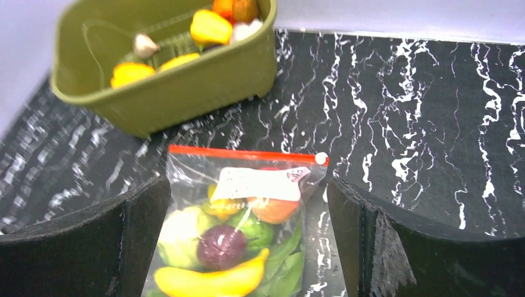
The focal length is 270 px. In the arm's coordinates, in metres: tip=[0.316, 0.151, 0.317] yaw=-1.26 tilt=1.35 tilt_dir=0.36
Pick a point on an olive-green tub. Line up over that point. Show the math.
Olive-green tub: at (230, 75)
Where the gripper would land: (289, 243)
Offset right in the image ≈ -0.080 m
Offset up in the image ≈ 0.266 m
Image right, in the arm's axes = (cos(yaw), sin(yaw)) = (cos(-1.26), sin(-1.26)) = (0.306, -0.952)
Image up, in the arm's axes = (-sin(yaw), cos(yaw)) = (0.952, 0.306)
Move = offset right · image right + offset up · image up = -0.080 · (0.306, -0.952) + 0.266 · (0.952, 0.306) = (0.229, 0.158) m
New position = tip + move = (0.316, 0.151) + (0.229, 0.158) = (0.545, 0.309) m
Length of the move = √(0.229² + 0.158²) = 0.278 m
Lined up before the move (within 0.02 m)? 0.278 ≥ 0.02, so no
